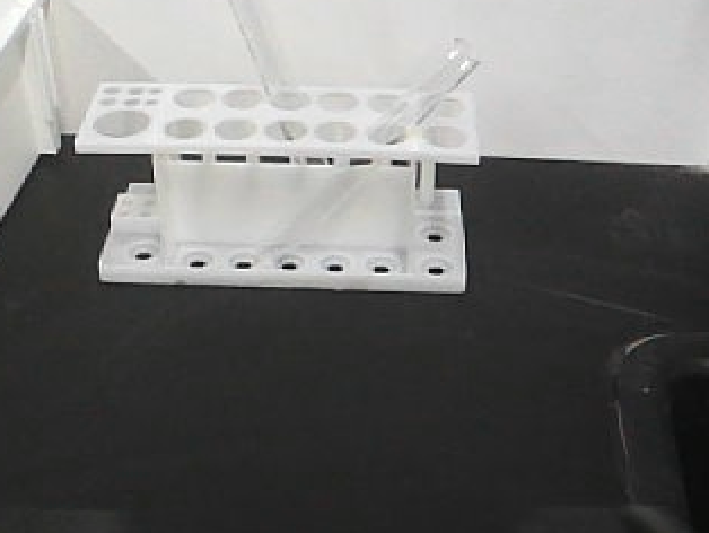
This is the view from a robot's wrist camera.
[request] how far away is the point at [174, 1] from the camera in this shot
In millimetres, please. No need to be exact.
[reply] 737 mm
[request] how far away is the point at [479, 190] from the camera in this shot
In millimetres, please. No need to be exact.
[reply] 743 mm
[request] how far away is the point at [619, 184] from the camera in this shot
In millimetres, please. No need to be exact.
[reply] 752 mm
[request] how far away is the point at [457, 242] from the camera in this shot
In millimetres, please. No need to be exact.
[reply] 677 mm
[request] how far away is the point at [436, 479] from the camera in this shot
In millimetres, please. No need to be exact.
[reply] 539 mm
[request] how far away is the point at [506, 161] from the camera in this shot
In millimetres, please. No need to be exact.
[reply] 776 mm
